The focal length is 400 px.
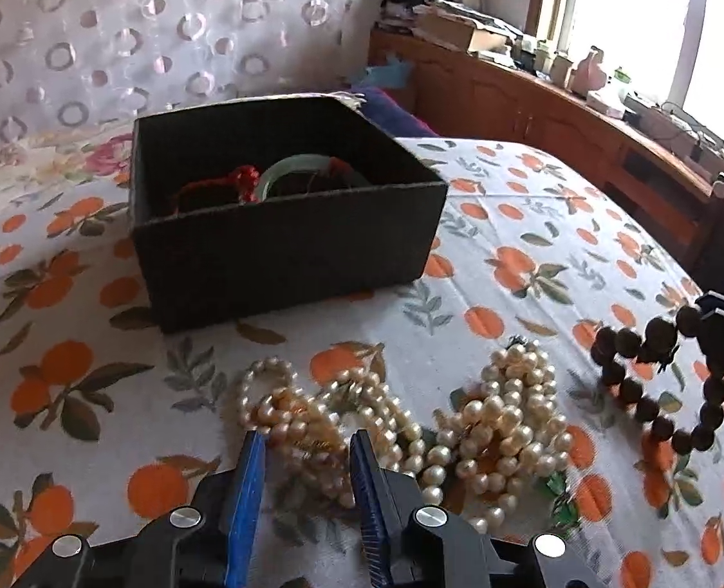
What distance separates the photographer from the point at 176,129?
0.202 m

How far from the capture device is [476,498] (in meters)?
0.122

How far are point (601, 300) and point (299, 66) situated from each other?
6.793 feet

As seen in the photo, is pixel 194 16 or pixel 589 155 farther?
pixel 194 16

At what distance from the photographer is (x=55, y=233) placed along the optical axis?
0.194 m

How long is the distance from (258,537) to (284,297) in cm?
9.9

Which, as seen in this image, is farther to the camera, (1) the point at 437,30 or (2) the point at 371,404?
(1) the point at 437,30

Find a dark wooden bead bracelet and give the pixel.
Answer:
(650, 394)

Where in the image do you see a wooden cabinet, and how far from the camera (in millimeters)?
[566,118], 1169 millimeters

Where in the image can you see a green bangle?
[282, 167]

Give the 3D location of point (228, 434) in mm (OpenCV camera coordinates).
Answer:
(-46, 49, 126)

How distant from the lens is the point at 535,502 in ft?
0.402

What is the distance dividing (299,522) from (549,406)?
0.338ft

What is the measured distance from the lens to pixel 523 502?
0.123 m

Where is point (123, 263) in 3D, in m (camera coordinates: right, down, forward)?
(-0.124, -0.019, 0.181)

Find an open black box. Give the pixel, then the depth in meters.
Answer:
(282, 240), 0.146 meters

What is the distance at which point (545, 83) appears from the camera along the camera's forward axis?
4.190 ft

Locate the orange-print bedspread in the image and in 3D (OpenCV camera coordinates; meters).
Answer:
[65,317], at (-0.140, 0.007, 0.150)

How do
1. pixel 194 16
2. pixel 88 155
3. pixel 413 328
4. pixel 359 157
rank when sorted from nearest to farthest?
pixel 413 328, pixel 359 157, pixel 88 155, pixel 194 16

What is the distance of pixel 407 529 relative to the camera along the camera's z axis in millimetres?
72

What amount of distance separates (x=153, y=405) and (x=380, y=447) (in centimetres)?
8.5

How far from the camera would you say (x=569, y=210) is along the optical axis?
0.310 m
